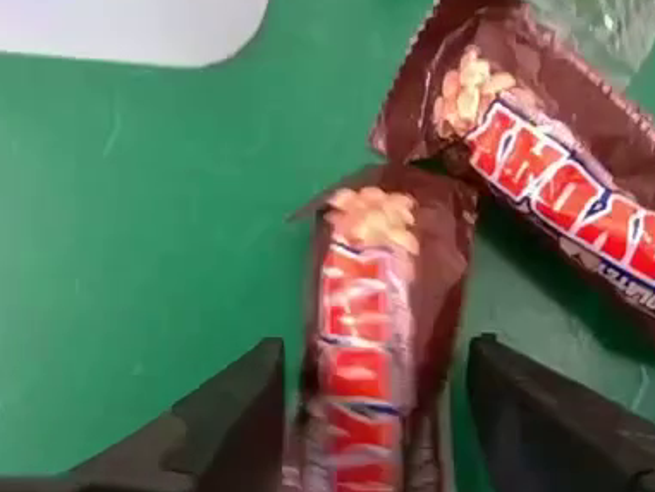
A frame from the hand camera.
the dark brown wrapped PayDay bar located at [365, 399] distance from lens	9.4 cm.
distance from camera to point [90, 207]	13.9 cm.
point [244, 467] distance from lens	7.3 cm.
nearer item, point [533, 453] vs point [482, 468]	Point [533, 453].
measured depth of point [169, 131]	14.3 cm.
point [648, 338] depth estimate	10.7 cm.
point [90, 207] ↔ the dark brown wrapped PayDay bar located at [365, 399] distance	8.8 cm.
point [470, 320] depth (from camera)	12.1 cm.
